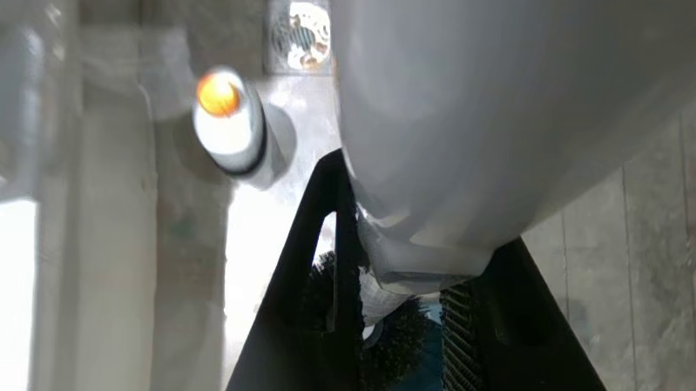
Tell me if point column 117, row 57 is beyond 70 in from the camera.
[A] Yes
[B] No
[B]
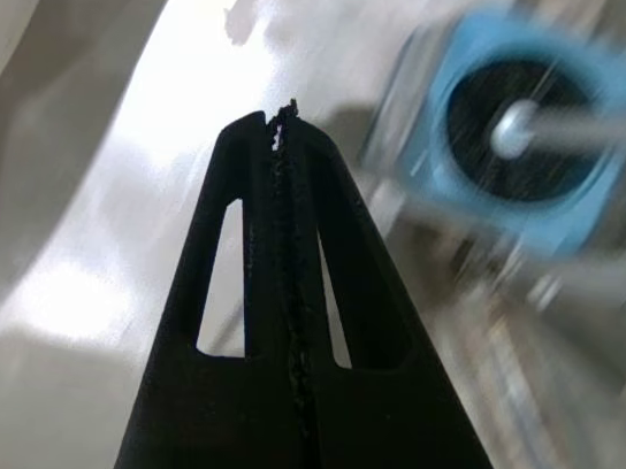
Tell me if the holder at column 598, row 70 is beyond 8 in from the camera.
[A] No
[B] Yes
[B]
